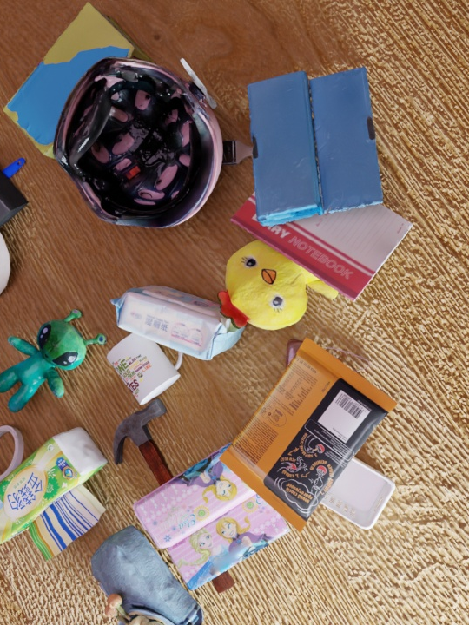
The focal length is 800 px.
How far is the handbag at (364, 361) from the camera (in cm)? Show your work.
Opposite edges: (285, 359), (370, 360)
Real size ~ 12.2 cm
Size in pixels = sqrt((370 - 285)**2 + (360 - 359)**2) = 85 px
Distance from the camera = focal length * real size / size in pixels = 800 * 12.2 / 85 = 114.8 cm
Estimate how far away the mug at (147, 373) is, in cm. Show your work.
Opposite edges: (123, 339), (163, 392)
Real size ~ 10.2 cm
Size in pixels = sqrt((163 - 123)**2 + (392 - 339)**2) = 66 px
Distance from the camera = focal length * real size / size in pixels = 800 * 10.2 / 66 = 123.6 cm
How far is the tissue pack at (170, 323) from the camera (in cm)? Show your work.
Opposite edges: (114, 299), (237, 342)
Real size ~ 19.2 cm
Size in pixels = sqrt((237 - 114)**2 + (342 - 299)**2) = 130 px
Distance from the camera = focal length * real size / size in pixels = 800 * 19.2 / 130 = 118.2 cm
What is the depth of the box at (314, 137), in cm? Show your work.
Opposite edges: (299, 71), (316, 215)
Real size ~ 20.3 cm
Size in pixels = sqrt((316 - 299)**2 + (215 - 71)**2) = 145 px
Distance from the camera = focal length * real size / size in pixels = 800 * 20.3 / 145 = 112.0 cm
